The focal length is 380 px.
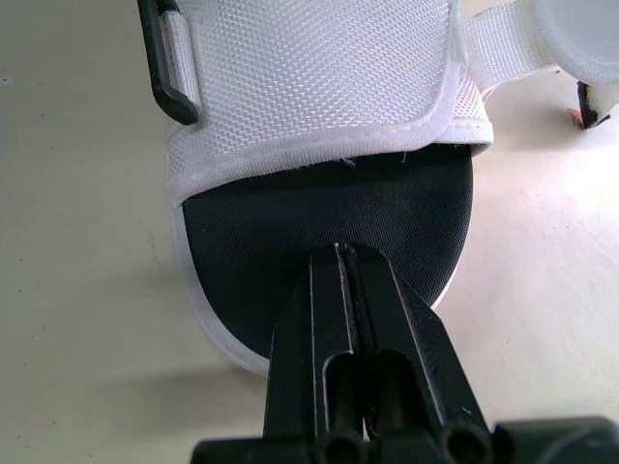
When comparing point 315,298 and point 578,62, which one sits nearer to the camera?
point 315,298

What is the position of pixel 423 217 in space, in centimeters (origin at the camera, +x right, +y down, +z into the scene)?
(3.3, -0.5, 11.0)

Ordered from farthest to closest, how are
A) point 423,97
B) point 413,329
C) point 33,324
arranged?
1. point 33,324
2. point 423,97
3. point 413,329

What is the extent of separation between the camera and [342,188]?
0.108 meters

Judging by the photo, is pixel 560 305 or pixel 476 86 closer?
pixel 476 86

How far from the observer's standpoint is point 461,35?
10.1 cm

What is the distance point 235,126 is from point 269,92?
11mm

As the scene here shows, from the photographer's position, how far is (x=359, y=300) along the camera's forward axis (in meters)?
0.071

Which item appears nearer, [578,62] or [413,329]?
[413,329]

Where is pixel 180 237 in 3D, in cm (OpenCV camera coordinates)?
(-3.5, 0.1, 10.0)

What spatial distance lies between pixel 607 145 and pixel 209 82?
0.178 m

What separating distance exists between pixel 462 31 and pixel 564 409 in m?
0.119

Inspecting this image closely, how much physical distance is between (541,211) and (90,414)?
17.0 cm

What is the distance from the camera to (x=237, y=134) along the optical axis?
85 mm

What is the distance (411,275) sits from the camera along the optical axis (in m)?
0.107

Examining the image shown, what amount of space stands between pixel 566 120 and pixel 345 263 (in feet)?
0.494

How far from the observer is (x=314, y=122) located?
84 mm

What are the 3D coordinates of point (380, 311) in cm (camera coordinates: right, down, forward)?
(1.2, 1.4, 6.6)

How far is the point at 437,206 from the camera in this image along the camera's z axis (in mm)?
112

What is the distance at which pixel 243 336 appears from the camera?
0.097 metres

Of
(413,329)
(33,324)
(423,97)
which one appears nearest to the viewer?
(413,329)

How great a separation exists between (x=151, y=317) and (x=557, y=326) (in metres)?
0.135

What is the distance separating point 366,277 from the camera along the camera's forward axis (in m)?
0.075
